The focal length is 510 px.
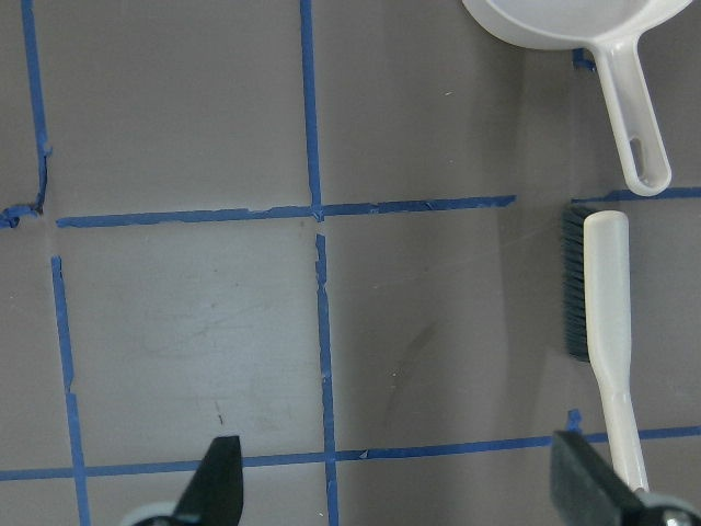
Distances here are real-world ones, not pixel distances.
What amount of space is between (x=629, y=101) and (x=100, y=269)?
470 mm

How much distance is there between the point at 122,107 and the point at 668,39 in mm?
496

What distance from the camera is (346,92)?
45.4cm

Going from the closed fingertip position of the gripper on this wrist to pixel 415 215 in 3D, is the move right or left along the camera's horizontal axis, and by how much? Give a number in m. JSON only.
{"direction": "right", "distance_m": 0.045}

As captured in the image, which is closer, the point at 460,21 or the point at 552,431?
the point at 460,21

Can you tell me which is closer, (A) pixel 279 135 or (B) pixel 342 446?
(A) pixel 279 135

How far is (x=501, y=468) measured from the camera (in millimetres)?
501

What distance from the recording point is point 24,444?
47.9 cm

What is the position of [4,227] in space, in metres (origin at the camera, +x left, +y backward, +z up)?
(0.313, -0.455, 0.034)

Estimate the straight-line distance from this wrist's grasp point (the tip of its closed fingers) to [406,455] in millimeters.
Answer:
362

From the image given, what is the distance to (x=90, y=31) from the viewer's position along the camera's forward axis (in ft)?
1.437

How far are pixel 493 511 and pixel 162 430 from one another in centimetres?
33.4

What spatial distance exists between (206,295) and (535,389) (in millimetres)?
326

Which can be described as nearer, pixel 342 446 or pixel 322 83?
pixel 322 83

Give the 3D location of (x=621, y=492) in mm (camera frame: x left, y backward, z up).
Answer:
(-60, -112, -51)

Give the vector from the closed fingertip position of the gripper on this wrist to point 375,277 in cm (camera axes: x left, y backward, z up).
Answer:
(-0.8, -31.4, 4.5)

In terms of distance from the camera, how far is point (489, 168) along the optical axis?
46.7 centimetres

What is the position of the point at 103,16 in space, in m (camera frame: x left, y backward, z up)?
(0.216, -0.437, 0.214)

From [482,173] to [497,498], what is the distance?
0.319 meters

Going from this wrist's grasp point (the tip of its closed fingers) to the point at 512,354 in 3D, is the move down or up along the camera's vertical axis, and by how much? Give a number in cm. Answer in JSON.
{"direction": "down", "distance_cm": 2.9}

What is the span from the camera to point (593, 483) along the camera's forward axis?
0.395 ft

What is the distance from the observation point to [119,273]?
1.522ft

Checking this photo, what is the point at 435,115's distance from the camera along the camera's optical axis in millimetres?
459

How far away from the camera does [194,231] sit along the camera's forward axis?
46.2 centimetres

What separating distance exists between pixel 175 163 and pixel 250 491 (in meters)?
0.319
